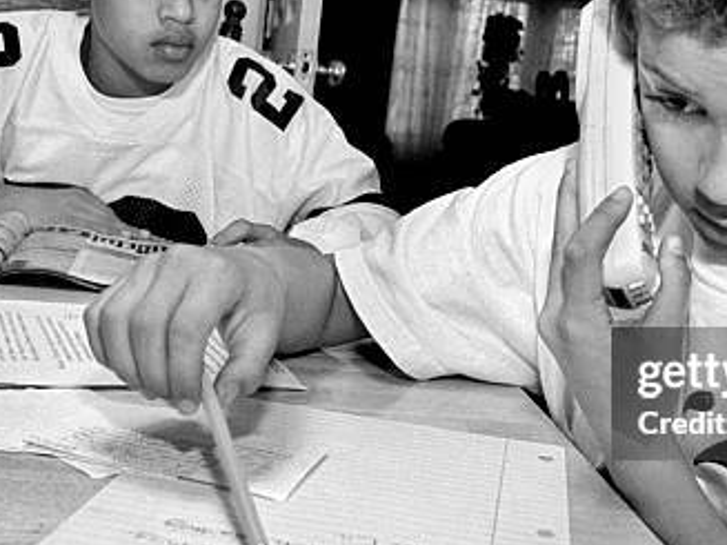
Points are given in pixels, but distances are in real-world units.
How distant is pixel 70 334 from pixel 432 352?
0.25 meters

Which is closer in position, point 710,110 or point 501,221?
point 710,110

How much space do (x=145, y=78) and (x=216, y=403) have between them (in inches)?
47.1

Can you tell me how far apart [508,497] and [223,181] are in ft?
3.89

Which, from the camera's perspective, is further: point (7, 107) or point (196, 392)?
point (7, 107)

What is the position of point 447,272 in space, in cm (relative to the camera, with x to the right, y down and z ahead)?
(6, 0, 84)

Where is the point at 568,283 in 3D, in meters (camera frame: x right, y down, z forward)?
(0.12, 0.01, 0.65)

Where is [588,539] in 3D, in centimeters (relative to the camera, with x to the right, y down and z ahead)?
(10, 12, 51)

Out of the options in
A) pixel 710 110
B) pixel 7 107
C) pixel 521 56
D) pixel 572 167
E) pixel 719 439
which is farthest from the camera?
pixel 521 56

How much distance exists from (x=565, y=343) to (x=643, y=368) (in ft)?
0.16

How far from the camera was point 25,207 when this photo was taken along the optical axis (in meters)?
1.24

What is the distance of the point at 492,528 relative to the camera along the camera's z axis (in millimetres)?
505

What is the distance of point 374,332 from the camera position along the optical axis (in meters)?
0.82

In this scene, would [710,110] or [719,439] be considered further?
[719,439]

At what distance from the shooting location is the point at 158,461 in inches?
22.1

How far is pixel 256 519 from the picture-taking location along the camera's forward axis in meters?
0.45

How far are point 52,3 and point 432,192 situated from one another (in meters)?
2.66

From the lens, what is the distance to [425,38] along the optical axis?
450 centimetres

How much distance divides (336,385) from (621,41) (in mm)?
290

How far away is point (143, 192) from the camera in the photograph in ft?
5.44

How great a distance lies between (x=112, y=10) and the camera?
1.61 metres

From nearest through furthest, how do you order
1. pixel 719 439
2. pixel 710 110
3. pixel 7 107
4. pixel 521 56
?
pixel 710 110, pixel 719 439, pixel 7 107, pixel 521 56

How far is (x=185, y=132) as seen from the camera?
1.67m
